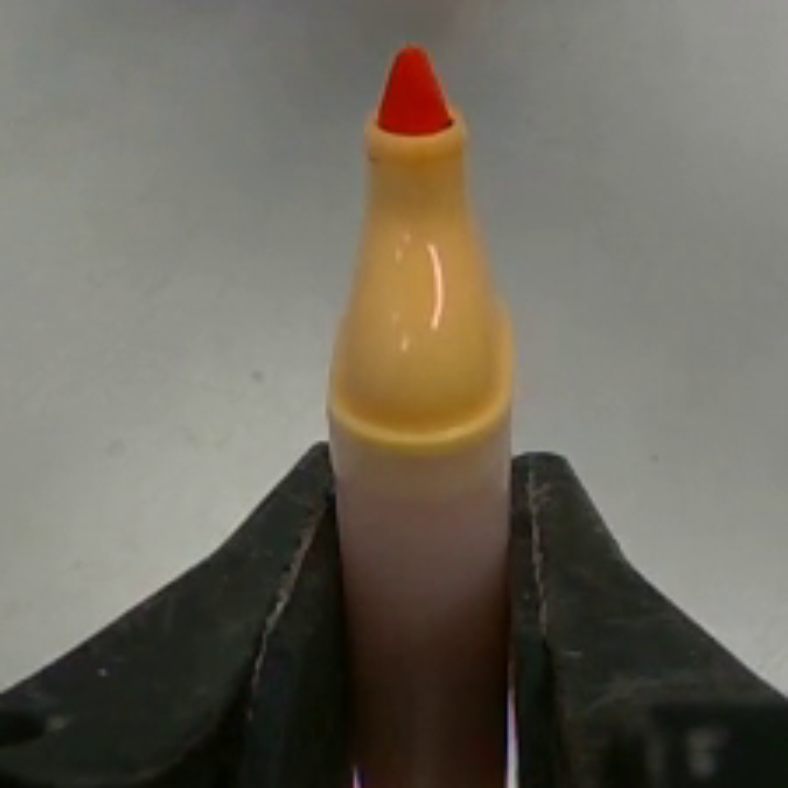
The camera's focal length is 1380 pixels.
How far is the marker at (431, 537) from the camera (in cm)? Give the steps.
Actual size ≈ 1.3 cm
Edge pixels: (341, 537), (506, 537)
Size in the image = 506 - 341 = 165 px
Depth = focal length × actual size / size in the image = 1380 × 1.3 / 165 = 10.9 cm
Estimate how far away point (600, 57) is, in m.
0.426
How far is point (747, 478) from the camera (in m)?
0.382
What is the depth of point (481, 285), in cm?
10.3
